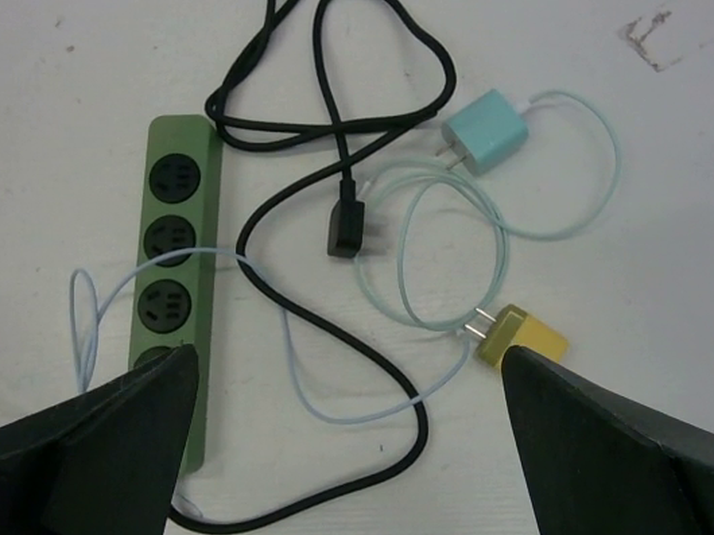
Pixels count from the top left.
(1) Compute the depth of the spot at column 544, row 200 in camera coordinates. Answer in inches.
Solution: 15
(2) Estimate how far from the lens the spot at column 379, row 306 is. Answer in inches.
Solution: 14
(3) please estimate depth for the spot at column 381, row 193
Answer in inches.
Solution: 15
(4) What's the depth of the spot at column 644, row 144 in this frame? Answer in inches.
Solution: 15
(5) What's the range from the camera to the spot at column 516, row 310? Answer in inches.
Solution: 13
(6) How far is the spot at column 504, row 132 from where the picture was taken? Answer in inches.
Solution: 14
